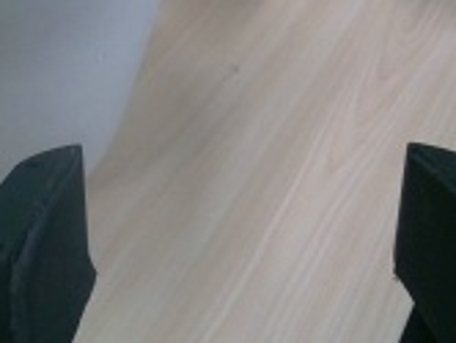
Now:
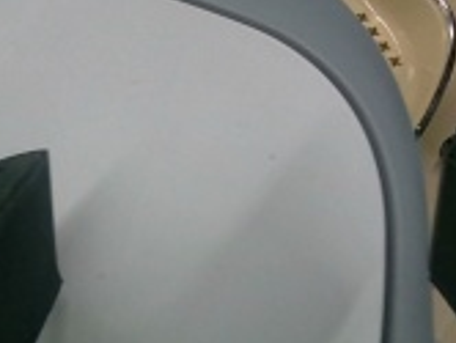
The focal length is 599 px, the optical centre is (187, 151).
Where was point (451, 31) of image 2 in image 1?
out of view
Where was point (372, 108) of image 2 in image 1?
out of view
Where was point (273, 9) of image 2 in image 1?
out of view
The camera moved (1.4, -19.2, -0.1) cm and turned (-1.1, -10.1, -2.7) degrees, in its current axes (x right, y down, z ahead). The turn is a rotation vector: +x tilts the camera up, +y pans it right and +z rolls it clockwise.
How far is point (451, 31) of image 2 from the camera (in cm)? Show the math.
Match in image 1: out of view, so can't triangulate
Depth ≈ 31.3 cm
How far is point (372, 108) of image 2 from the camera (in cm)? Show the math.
Match in image 1: out of view, so can't triangulate
Depth ≈ 14.2 cm
